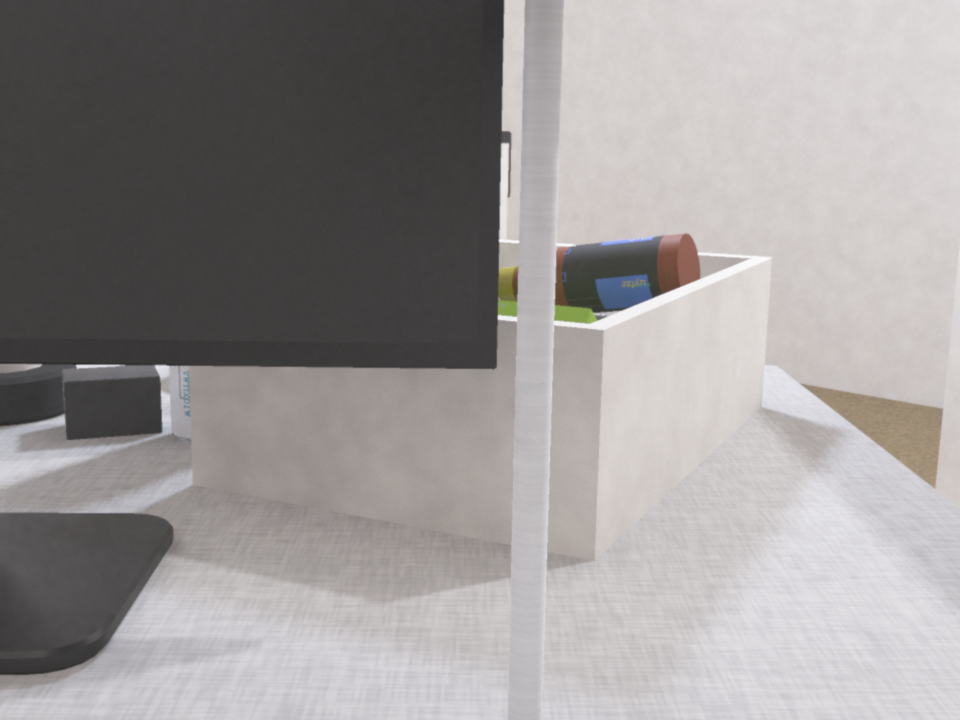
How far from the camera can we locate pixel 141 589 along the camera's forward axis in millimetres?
537

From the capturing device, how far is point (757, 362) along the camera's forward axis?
893 mm

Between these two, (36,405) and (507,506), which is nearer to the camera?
(507,506)

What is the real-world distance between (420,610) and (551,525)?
0.329 feet

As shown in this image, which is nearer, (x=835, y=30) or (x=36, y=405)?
(x=36, y=405)

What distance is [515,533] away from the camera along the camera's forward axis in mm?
355

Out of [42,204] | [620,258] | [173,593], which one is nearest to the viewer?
[42,204]

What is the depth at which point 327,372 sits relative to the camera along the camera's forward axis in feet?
2.110

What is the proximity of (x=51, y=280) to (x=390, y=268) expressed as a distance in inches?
5.85

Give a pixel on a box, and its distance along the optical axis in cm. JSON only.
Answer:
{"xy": [112, 401], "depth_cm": 79.8}

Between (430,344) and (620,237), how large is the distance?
400.5cm

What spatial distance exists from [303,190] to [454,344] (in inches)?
3.73

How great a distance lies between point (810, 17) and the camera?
3813 mm

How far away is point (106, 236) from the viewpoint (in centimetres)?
50.3

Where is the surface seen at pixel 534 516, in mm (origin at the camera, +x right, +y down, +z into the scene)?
(17, 48, 352)

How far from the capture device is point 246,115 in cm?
49.4

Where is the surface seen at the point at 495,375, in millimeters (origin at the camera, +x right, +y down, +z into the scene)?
(8, 8, 597)

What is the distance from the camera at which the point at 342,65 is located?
491mm
